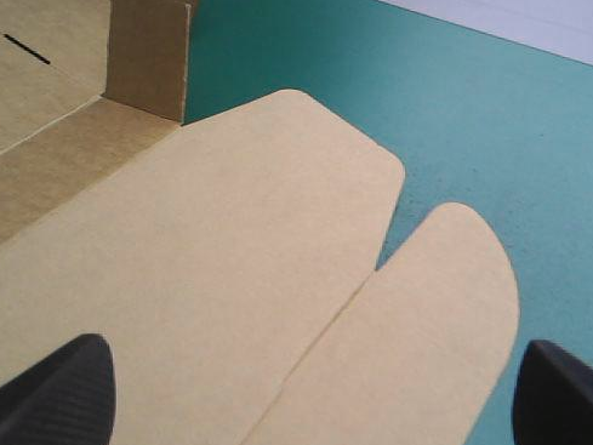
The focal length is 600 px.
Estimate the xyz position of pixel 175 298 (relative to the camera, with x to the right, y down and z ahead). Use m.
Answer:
(-0.077, 0.048, 0.381)

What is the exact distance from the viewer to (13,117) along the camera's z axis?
476 mm

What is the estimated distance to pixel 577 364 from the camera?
0.351 feet

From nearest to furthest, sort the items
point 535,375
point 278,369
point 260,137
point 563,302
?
point 535,375
point 278,369
point 563,302
point 260,137

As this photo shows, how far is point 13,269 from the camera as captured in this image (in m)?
0.384

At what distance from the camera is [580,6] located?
2.609 feet

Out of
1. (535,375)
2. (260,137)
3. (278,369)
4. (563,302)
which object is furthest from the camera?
(260,137)

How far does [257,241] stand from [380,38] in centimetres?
28.9

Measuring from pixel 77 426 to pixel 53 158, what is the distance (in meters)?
0.381

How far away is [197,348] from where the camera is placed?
36.1 centimetres

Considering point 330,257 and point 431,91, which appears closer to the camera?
point 330,257

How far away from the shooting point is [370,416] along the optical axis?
1.134 feet

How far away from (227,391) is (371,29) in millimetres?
408

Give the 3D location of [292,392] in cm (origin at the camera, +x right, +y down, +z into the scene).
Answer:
(-0.2, 9.9, 35.0)

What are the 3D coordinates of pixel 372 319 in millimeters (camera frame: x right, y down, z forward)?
(49, 63, 386)

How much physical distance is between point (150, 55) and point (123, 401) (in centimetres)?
26.2

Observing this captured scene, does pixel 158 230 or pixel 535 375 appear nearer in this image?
pixel 535 375

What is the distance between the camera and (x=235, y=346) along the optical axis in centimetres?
36.5

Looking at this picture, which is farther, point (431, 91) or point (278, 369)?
point (431, 91)

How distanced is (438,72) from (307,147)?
17.3 cm

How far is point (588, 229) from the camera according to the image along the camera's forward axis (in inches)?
17.90

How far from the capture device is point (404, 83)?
55.3cm

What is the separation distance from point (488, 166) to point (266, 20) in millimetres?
268
